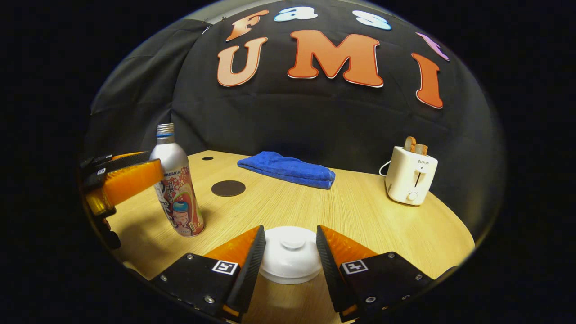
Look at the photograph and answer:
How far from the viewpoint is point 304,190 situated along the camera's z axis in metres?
0.419

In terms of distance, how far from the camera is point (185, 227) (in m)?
0.179

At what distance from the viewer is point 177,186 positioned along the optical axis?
0.535 ft

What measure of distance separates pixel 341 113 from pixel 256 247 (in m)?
0.524

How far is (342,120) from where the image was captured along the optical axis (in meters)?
0.484

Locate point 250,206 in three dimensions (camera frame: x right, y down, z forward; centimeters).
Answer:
(-9.0, 11.0, 31.8)

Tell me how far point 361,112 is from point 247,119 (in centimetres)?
47.8

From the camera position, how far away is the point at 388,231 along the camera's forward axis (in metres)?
0.224

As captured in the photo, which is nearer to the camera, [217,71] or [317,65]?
[317,65]

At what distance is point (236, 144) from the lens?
67.5 cm

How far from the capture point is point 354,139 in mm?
500

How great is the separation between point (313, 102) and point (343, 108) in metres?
0.114

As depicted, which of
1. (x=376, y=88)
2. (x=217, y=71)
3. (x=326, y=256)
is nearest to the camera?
(x=326, y=256)

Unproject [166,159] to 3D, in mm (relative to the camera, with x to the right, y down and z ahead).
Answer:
(-167, -9, 142)

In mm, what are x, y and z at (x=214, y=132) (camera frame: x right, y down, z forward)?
(-404, -200, 686)

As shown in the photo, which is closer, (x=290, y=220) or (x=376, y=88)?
(x=290, y=220)

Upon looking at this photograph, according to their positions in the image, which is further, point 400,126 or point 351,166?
point 351,166

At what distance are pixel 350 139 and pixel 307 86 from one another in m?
0.286

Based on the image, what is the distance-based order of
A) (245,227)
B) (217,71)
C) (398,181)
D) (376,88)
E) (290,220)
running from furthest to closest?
(217,71)
(376,88)
(398,181)
(290,220)
(245,227)

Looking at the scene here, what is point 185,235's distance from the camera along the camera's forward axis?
0.182 metres

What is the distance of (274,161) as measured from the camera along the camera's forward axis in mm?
551

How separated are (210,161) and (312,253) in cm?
61.5

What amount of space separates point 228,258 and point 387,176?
0.568 metres
